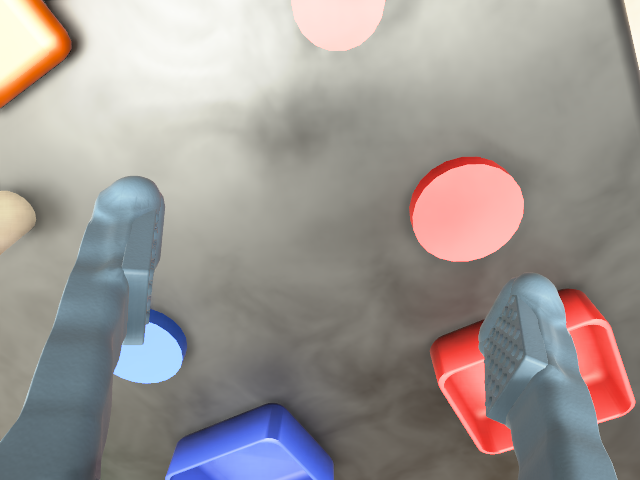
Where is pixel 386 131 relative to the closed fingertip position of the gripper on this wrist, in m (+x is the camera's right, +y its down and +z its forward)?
(0.026, -0.057, 0.066)

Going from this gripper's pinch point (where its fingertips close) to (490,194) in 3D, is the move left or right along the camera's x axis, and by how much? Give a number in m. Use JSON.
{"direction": "right", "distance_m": 0.075}

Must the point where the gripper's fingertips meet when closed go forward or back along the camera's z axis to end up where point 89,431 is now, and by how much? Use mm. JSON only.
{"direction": "back", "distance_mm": 72}

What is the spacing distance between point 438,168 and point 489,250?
5.0 centimetres

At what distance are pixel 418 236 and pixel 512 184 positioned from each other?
0.048 metres

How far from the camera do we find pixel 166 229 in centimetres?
22.9

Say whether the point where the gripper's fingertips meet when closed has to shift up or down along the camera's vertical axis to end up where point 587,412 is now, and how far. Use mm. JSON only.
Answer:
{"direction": "down", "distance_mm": 28}

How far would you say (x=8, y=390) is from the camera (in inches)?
11.55

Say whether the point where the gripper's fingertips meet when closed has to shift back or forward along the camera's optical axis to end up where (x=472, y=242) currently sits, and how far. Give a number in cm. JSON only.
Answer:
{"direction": "forward", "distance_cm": 8.2}

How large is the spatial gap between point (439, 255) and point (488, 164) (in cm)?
5.0

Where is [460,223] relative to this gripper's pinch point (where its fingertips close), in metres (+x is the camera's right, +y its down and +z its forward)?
(0.063, -0.015, 0.077)

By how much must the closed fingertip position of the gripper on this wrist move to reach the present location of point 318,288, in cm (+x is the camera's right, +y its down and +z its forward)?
(-0.5, 1.9, 11.1)

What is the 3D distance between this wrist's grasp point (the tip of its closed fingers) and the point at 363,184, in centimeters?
8.8

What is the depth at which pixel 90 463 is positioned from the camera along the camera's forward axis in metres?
0.060

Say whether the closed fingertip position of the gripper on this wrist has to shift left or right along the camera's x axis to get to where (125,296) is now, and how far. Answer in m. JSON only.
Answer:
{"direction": "left", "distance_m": 0.044}

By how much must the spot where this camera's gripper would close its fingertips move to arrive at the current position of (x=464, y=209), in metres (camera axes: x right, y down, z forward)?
(0.064, -0.022, 0.074)

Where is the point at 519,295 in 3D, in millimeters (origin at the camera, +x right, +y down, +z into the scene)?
(56, 16, 125)

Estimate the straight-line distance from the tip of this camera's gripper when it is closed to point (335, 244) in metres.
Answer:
0.097

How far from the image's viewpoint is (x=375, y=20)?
13.9 cm

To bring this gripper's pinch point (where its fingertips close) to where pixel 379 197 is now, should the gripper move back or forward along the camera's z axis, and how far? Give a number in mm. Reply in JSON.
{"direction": "forward", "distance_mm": 82}
